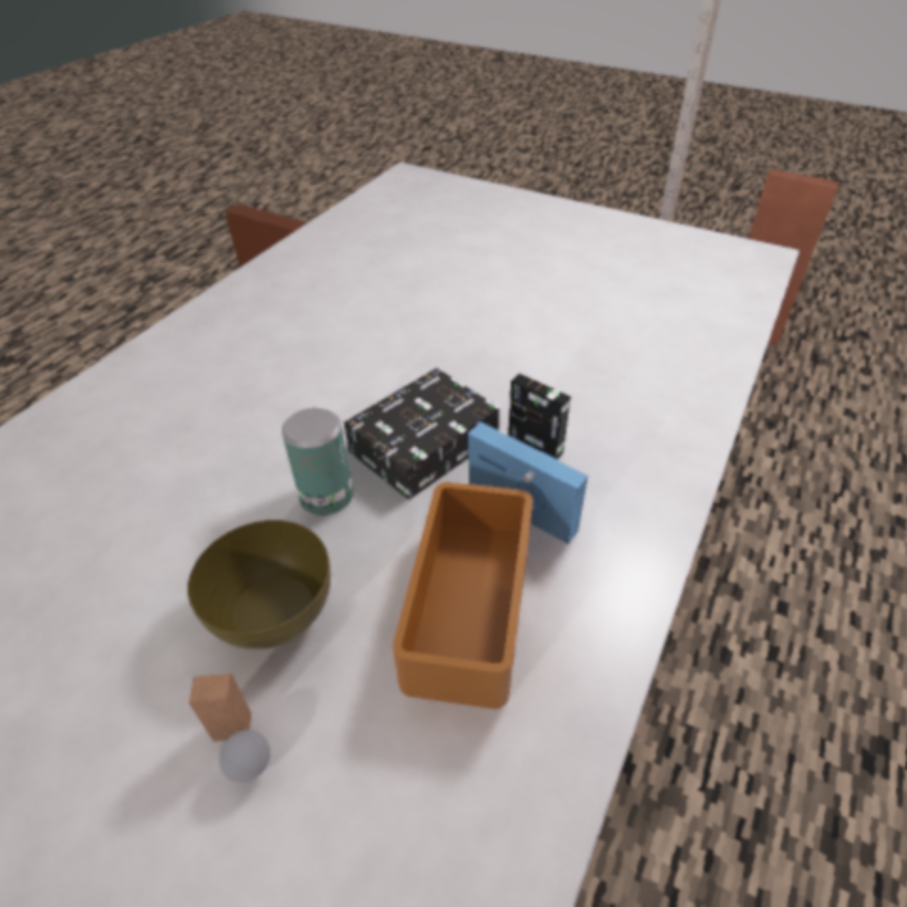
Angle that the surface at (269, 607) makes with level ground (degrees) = 0
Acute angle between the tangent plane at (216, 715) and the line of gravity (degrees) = 0
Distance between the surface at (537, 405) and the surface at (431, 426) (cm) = 13.6
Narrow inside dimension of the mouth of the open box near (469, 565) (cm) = 9.4
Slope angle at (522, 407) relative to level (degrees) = 90
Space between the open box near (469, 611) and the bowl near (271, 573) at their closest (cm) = 8.2
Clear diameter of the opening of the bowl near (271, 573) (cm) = 13.5
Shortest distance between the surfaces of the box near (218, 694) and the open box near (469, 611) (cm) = 14.0
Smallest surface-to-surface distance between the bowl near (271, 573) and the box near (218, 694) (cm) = 4.4
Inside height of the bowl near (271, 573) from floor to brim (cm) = 6.6
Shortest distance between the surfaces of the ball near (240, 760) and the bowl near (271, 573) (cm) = 7.6
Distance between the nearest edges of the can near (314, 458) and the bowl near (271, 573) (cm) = 6.4
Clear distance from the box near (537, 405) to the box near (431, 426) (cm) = 1.1
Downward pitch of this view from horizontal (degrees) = 45
